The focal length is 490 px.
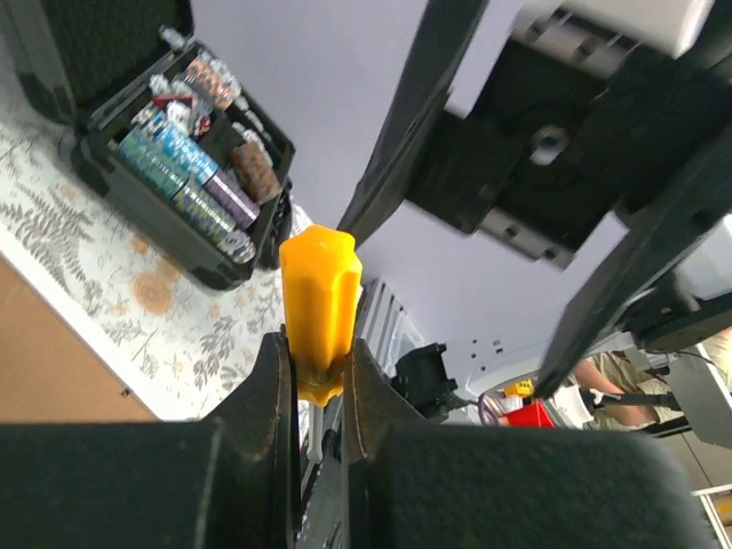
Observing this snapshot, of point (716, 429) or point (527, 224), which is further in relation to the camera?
point (716, 429)

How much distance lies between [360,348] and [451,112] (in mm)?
132

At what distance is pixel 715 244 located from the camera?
40.5 centimetres

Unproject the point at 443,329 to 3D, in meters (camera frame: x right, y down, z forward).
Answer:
(0.149, 0.109, 0.978)

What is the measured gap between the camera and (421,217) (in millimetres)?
870

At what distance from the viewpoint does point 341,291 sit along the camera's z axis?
10.2 cm

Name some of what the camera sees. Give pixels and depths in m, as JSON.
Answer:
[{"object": "screwdriver", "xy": [320, 292], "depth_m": 0.100}, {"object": "open black foam-lined case", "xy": [175, 183], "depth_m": 0.477}]

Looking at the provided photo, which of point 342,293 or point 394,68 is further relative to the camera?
point 394,68

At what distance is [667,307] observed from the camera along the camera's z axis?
1.599 ft

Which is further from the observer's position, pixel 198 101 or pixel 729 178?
pixel 198 101

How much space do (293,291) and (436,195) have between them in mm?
148

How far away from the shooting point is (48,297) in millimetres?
354

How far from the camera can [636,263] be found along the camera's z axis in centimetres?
17.1

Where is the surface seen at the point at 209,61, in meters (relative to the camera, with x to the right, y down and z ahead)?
(-0.214, -0.291, 0.658)

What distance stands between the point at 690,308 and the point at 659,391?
1.065 metres

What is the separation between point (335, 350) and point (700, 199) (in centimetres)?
13.8

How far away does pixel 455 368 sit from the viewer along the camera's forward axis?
1.913 feet

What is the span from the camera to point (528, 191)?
0.760 ft
